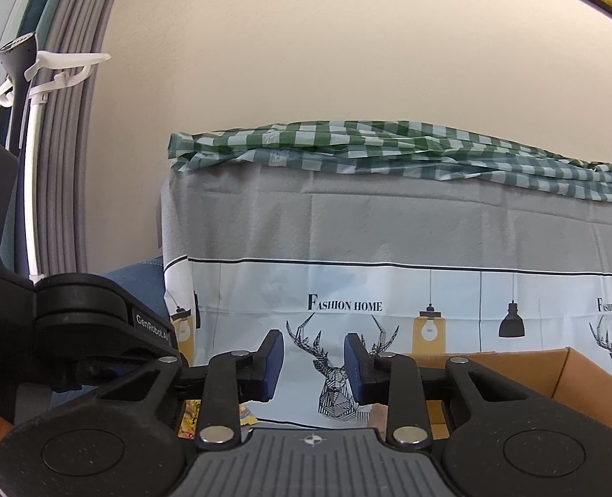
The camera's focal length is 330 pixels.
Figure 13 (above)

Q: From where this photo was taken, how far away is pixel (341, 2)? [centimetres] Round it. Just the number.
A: 72
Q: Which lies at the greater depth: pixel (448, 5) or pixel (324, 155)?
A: pixel (448, 5)
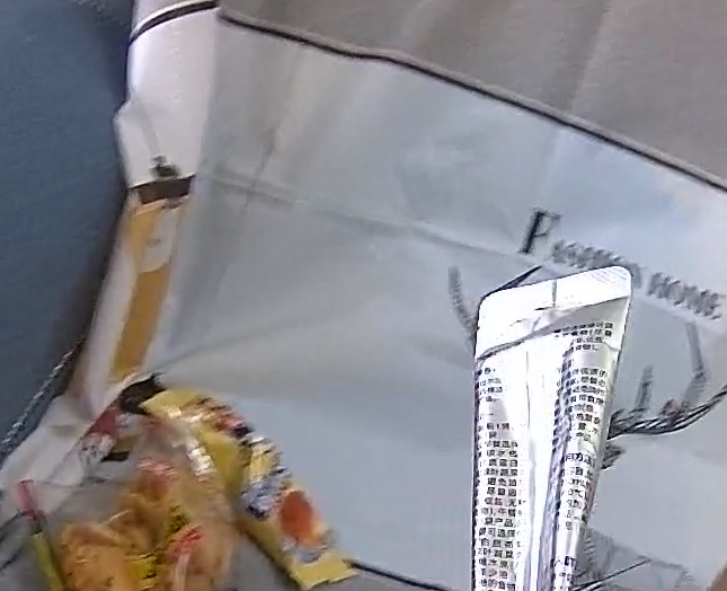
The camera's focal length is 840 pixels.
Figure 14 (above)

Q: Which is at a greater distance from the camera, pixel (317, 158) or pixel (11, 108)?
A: pixel (317, 158)
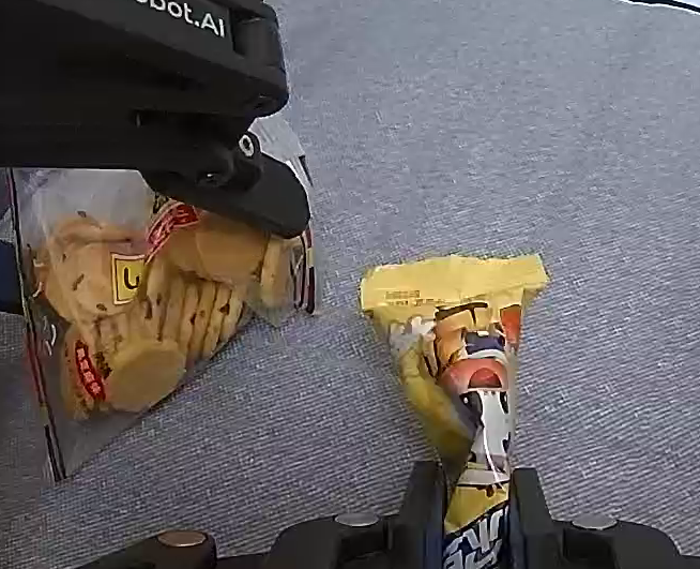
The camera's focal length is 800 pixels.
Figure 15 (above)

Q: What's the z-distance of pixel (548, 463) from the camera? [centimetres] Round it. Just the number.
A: 18
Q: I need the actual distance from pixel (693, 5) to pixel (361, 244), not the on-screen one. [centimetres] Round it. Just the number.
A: 19
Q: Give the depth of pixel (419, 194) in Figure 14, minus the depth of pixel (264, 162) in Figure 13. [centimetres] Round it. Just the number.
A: -10
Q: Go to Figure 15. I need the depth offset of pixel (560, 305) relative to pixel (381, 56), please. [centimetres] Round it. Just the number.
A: -10
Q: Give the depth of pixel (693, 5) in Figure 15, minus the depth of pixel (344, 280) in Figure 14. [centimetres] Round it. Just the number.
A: -18
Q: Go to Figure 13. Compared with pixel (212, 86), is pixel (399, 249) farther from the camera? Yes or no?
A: no
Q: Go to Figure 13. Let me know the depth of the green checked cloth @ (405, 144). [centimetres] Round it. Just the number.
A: 57
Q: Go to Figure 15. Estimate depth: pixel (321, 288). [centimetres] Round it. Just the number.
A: 23
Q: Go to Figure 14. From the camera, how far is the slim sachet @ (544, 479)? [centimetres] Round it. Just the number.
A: 13
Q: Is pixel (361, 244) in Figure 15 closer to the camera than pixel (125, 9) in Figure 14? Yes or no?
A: yes
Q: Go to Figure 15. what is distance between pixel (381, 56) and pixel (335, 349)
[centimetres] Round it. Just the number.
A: 14
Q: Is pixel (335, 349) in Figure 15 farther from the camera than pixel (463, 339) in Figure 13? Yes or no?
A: no
